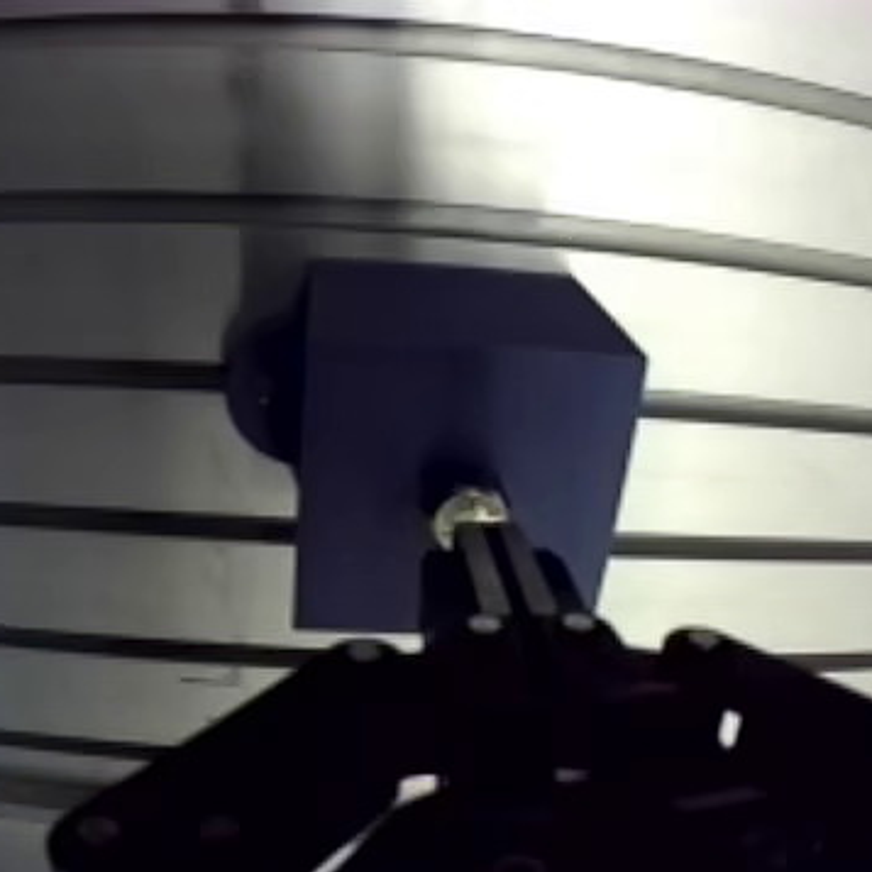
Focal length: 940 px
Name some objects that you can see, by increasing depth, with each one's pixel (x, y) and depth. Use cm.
blue box: [421, 382], 19.7 cm
black oval object: [262, 357], 26.0 cm

